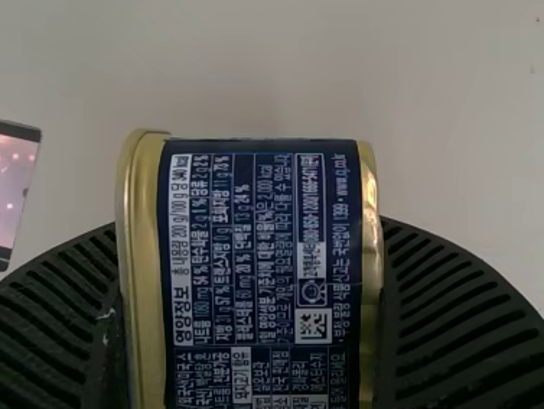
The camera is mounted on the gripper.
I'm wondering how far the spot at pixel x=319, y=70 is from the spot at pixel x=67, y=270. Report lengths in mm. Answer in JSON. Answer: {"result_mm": 151}
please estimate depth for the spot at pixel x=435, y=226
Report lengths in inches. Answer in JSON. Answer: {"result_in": 8.6}
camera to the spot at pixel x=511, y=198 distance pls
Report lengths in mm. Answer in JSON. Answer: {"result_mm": 214}
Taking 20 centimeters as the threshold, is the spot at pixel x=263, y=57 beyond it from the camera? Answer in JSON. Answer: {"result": true}
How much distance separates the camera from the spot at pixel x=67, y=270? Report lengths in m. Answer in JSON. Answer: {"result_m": 0.111}
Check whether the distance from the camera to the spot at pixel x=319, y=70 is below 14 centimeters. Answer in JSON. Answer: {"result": false}
